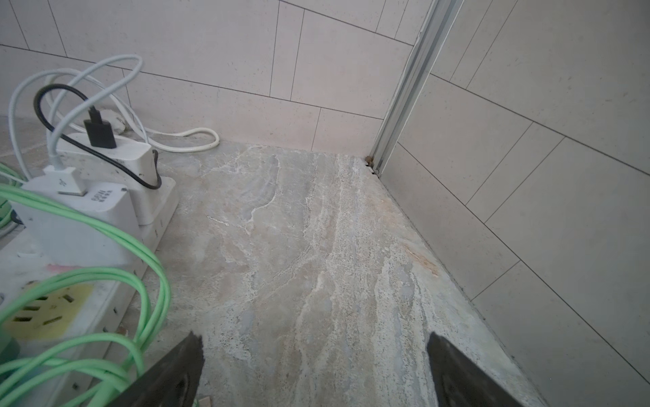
[request] Camera distance of the black USB plug at (100, 132)? Round it.
[reply] It's roughly 16 cm from the lens.
[request] For alignment with the black USB plug at (100, 132), what lateral step should the arm take? Round it.
[reply] Approximately 15 cm to the left.
[request] Tell me the up/down offset of the black USB plug at (100, 132) relative to the end effector's line of sight in the wrist image. Round it.
[reply] 7 cm up.
